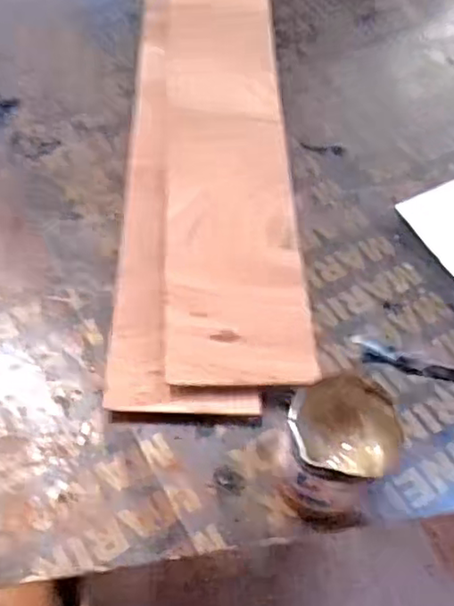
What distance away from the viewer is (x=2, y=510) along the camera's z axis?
51.3 centimetres

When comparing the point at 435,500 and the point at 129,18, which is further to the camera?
the point at 129,18

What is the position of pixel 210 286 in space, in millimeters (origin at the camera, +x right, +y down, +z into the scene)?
(-17, -16, 625)

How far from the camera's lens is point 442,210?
2.407 ft

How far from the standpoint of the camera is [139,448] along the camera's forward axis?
55.0cm

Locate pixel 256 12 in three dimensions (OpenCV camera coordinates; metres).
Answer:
(0.040, -0.391, 0.856)

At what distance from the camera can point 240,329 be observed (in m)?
0.594

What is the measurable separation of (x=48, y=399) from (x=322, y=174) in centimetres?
40.9

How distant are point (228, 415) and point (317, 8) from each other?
63.8 centimetres

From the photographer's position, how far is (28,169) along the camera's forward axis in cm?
72.0

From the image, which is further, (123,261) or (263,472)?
(123,261)

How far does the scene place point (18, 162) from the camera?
2.369 ft

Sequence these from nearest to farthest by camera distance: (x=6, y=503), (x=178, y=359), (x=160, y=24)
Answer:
1. (x=6, y=503)
2. (x=178, y=359)
3. (x=160, y=24)

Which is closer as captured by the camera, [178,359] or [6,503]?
[6,503]

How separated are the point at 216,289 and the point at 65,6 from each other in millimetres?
546

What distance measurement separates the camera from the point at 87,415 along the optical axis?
56.4 cm

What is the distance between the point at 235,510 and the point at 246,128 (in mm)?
441

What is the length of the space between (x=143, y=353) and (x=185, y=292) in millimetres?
79

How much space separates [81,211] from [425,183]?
0.399 metres

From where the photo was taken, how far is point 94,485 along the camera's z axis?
1.737 ft

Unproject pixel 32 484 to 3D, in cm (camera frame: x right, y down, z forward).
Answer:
(-16.5, 15.4, 52.5)

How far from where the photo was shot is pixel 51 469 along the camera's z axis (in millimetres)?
533

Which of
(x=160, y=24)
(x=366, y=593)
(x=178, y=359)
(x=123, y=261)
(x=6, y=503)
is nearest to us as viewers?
(x=6, y=503)
